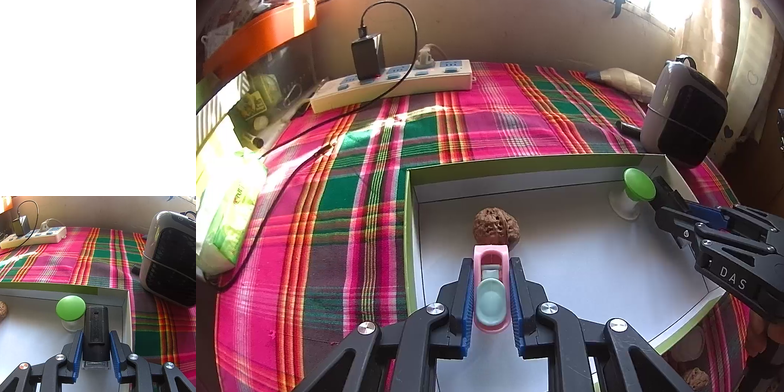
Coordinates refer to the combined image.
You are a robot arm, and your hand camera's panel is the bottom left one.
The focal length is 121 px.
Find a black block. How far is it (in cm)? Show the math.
Pixel: (96, 331)
Edges: (83, 334), (109, 334)
Size in pixels = 109 - 83 = 26 px
Actual size ≈ 2.4 cm
Depth = focal length × actual size / size in pixels = 121 × 2.4 / 26 = 11.2 cm
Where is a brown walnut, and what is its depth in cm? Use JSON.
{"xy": [0, 309], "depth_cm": 14.0}
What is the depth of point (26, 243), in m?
0.293
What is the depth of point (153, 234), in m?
0.121
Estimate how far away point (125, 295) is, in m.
0.147
